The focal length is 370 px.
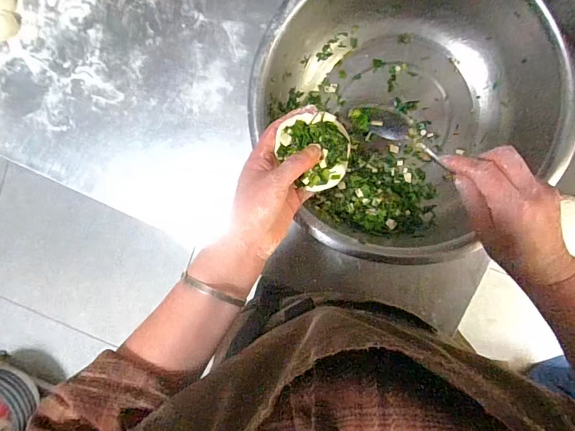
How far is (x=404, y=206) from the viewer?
1.594 ft

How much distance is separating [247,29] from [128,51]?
17.5 cm

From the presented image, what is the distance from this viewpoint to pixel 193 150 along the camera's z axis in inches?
21.16

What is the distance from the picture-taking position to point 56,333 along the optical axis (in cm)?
147.7

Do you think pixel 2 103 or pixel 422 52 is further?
pixel 2 103

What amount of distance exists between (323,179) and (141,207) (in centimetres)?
32.9

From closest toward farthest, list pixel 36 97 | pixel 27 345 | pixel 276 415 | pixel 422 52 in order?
pixel 276 415
pixel 422 52
pixel 36 97
pixel 27 345

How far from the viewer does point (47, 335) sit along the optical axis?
148.8 centimetres

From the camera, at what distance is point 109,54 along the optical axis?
1.736 feet

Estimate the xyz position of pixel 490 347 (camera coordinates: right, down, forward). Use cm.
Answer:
(65.8, 42.9, 119.1)

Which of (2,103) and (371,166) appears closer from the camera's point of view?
(371,166)

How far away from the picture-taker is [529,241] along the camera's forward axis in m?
0.286

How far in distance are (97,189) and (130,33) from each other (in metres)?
0.231

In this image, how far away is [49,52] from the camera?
0.540m

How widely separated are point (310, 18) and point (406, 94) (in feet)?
0.525

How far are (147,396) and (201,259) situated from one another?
10.8 cm

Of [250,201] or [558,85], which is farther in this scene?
[558,85]

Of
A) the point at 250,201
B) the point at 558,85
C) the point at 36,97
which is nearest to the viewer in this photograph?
the point at 250,201

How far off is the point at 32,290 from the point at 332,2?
5.281 ft

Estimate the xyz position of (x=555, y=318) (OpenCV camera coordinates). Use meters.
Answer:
(0.217, 0.083, 0.299)

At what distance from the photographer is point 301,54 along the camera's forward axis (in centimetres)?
46.7

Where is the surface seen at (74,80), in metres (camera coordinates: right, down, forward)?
(-0.313, -0.199, 0.541)

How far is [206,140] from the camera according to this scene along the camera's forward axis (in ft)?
1.742
